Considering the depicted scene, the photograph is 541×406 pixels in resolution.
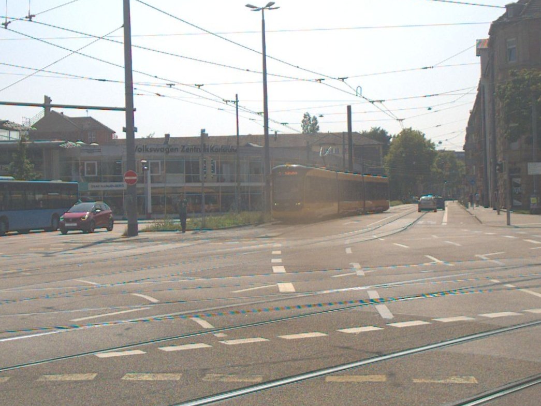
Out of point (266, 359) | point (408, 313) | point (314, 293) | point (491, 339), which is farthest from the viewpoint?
point (314, 293)

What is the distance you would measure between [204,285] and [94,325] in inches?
180

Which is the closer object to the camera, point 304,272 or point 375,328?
point 375,328

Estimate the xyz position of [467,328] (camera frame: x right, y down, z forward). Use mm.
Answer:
(2120, 1293, 9230)

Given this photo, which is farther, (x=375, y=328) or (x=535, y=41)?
(x=535, y=41)

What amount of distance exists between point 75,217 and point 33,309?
31.5 meters

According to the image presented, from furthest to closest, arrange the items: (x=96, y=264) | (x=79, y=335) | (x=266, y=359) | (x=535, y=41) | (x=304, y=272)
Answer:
(x=535, y=41) → (x=96, y=264) → (x=304, y=272) → (x=79, y=335) → (x=266, y=359)

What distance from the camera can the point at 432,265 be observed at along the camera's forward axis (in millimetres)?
17848

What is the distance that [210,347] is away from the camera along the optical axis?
8367 millimetres

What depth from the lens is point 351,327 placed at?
960cm

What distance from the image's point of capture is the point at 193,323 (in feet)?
32.8

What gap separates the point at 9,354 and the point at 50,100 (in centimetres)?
3095

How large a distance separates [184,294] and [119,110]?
24423 mm

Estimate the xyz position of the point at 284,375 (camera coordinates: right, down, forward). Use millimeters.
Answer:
(111, 1359, 6971)

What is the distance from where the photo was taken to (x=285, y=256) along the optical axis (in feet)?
72.0

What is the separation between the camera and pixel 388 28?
76.4 ft

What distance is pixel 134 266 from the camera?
1894cm

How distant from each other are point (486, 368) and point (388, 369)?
79 centimetres

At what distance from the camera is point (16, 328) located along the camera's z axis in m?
9.95

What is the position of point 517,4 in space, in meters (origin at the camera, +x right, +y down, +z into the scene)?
(21.10, -16.21, 72.69)

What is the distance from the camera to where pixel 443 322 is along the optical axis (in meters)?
9.81

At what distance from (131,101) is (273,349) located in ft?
96.2

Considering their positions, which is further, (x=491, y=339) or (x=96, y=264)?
(x=96, y=264)
